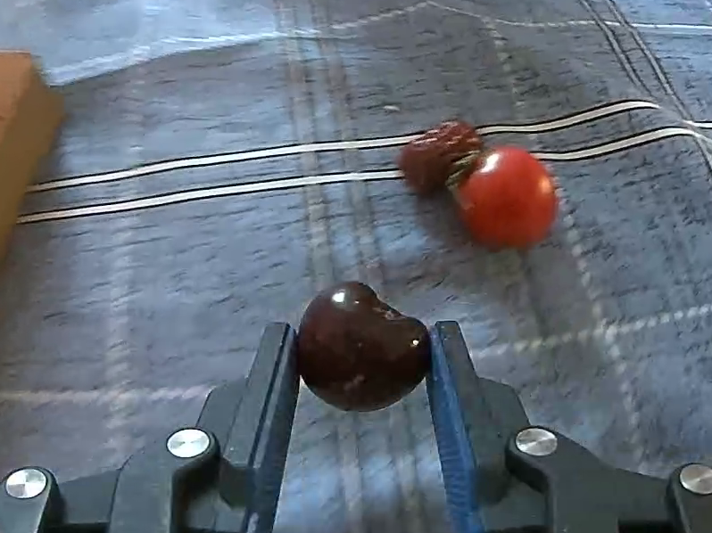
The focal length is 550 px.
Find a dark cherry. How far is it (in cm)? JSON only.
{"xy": [365, 354], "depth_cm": 11.0}
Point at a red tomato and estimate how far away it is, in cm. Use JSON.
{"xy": [509, 197], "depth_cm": 16.4}
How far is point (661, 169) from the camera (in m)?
0.192
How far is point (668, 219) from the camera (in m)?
0.183
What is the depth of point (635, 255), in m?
0.176
